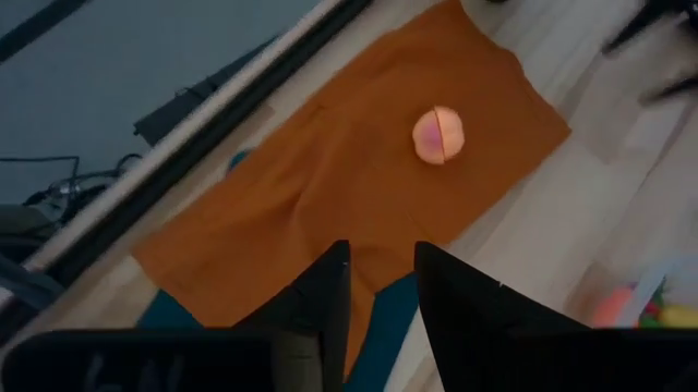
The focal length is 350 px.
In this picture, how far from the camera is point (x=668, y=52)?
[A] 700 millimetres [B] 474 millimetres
B

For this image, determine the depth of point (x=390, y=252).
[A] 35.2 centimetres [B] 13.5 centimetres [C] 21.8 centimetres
A

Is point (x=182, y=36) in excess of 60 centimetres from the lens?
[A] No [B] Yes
B

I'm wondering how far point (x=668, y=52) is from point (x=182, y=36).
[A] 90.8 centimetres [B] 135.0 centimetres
B

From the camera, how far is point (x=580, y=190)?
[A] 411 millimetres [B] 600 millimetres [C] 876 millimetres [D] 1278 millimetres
A

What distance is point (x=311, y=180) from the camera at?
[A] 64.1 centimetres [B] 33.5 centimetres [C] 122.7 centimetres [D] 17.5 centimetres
B

